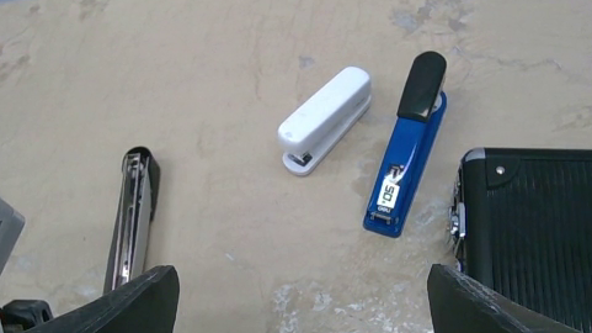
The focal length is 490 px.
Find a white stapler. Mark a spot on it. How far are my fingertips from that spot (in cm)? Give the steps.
Where the fingertips would meet: at (300, 277), depth ≈ 14.9 cm
White stapler: at (313, 130), depth ≈ 39.5 cm
Forward = object depth - fingertip depth = 39.5 - 14.9 = 24.6 cm
Right of the fingertips ≈ 0.8 cm
Down from the fingertips ≈ -9.0 cm
Total distance = sqrt(forward^2 + right^2 + down^2) = sqrt(24.6^2 + 0.8^2 + (-9.0)^2) = 26.2 cm
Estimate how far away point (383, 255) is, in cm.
39.3
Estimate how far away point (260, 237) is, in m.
0.415
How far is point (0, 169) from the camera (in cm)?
48.5
